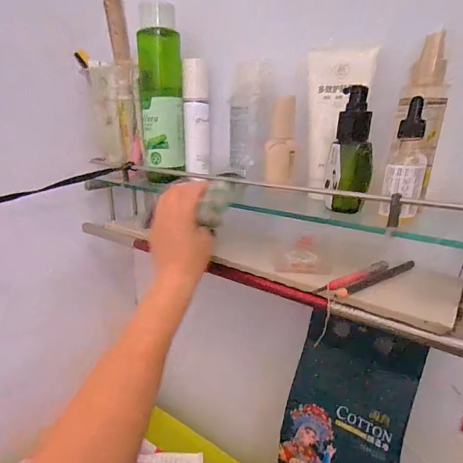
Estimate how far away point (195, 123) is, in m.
0.49
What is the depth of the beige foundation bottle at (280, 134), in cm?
39.4
